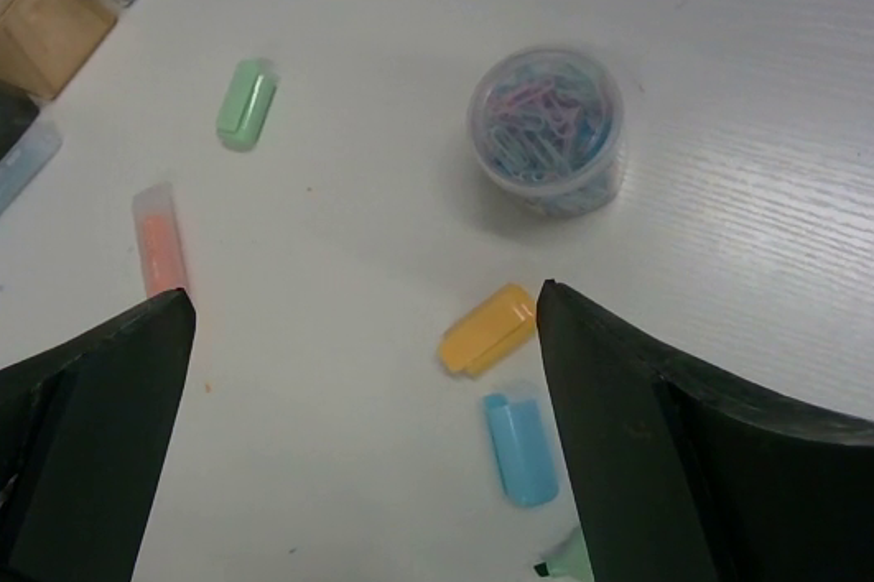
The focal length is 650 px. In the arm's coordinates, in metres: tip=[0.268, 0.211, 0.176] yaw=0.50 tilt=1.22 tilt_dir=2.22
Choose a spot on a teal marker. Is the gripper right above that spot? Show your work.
Teal marker: pixel (41, 142)
Spot straight below the gripper: (504, 358)
Gap right in the picture ≈ -0.287 m
Gap up in the picture ≈ 0.148 m
Picture right, in the arm's axes = (cos(yaw), sin(yaw)) = (cos(0.50), sin(0.50)) = (0.878, 0.479)
Picture up, in the arm's axes = (-sin(yaw), cos(yaw)) = (-0.479, 0.878)
Move = gap right · picture right + gap up · picture up = -0.287 · (0.878, 0.479) + 0.148 · (-0.479, 0.878) = (-0.323, -0.008) m
New position = tip + move = (0.268, 0.211) + (-0.323, -0.008) = (-0.055, 0.203) m
Distance to move = √((-0.323)² + (-0.008)²) = 0.323 m
Lined up (within 0.02 m)? 0.323 ≥ 0.02, so no
